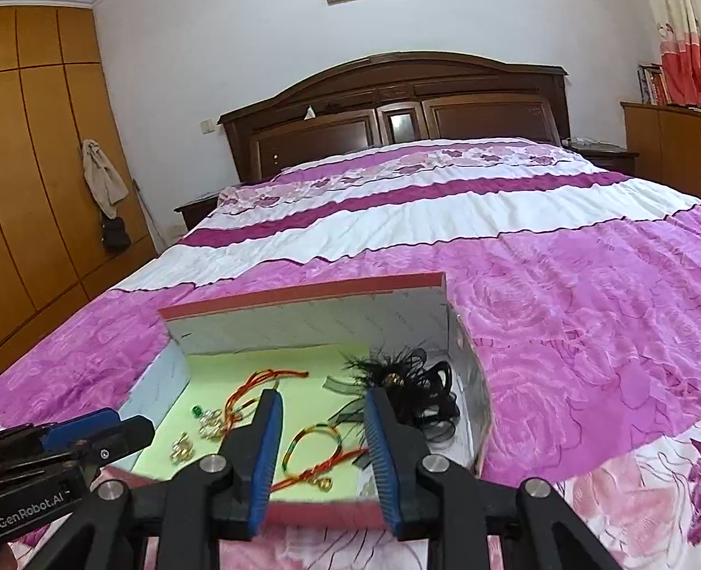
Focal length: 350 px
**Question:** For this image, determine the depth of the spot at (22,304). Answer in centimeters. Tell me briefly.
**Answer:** The spot at (22,304) is at a depth of 122.8 cm.

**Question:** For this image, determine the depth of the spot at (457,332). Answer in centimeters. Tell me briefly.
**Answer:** The spot at (457,332) is at a depth of 25.7 cm.

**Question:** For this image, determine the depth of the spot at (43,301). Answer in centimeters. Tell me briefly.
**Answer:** The spot at (43,301) is at a depth of 136.8 cm.

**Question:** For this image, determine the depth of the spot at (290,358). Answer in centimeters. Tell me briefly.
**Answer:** The spot at (290,358) is at a depth of 31.6 cm.

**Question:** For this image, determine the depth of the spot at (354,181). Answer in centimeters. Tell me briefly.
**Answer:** The spot at (354,181) is at a depth of 124.0 cm.

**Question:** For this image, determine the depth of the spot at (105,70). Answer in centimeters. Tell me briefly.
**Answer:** The spot at (105,70) is at a depth of 172.6 cm.

